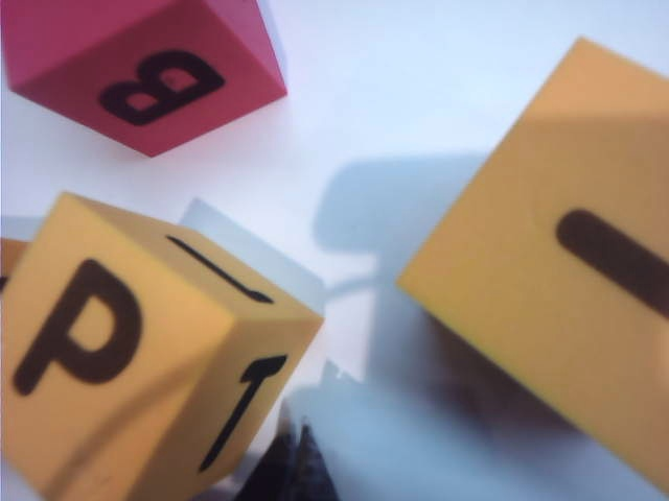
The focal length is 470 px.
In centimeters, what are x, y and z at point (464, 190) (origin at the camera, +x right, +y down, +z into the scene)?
(2.0, -1.0, 7.7)

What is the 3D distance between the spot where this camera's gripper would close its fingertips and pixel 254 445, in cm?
4.4

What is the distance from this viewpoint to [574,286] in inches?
2.77

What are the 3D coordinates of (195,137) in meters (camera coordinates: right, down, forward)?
(-0.046, -0.036, 0.153)

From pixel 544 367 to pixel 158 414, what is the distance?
66mm

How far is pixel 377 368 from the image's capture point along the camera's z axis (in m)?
0.13

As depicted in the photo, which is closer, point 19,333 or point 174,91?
point 19,333

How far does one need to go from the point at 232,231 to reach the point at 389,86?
6.3 cm

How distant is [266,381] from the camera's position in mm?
117

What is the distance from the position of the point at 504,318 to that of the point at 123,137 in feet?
0.40

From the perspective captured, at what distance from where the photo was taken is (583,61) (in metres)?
0.07

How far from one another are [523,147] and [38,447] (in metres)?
0.10

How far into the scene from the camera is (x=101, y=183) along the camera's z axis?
0.532 ft

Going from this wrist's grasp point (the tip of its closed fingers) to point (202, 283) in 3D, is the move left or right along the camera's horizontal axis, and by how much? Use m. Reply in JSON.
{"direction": "left", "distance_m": 0.018}

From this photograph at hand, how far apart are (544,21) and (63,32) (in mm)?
120

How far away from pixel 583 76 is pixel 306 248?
0.08 metres

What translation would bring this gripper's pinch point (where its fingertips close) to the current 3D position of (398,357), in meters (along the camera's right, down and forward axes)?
(0.024, -0.009, 0.029)

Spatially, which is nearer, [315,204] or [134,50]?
[134,50]

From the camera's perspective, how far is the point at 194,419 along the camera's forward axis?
0.09 m

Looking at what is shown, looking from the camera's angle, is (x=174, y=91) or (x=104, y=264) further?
(x=174, y=91)

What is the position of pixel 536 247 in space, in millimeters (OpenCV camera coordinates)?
(30, 0, 73)

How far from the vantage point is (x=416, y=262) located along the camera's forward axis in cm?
7.8

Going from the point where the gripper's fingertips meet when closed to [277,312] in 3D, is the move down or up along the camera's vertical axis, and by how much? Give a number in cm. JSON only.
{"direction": "up", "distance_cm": 2.3}

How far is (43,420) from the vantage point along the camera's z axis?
0.307 ft

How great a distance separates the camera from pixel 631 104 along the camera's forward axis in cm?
7.2

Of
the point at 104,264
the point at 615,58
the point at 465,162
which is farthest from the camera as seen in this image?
the point at 465,162

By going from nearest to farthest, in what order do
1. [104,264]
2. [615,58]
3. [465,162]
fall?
[615,58]
[104,264]
[465,162]
